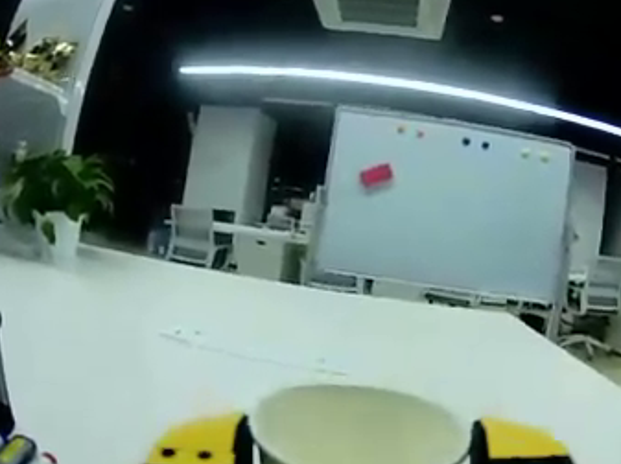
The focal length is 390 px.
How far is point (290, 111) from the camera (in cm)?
605.6
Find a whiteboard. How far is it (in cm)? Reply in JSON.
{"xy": [468, 214], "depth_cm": 130.7}
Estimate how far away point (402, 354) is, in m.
0.627
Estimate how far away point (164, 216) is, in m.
5.205
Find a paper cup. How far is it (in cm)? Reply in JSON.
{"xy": [358, 459], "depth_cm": 11.3}
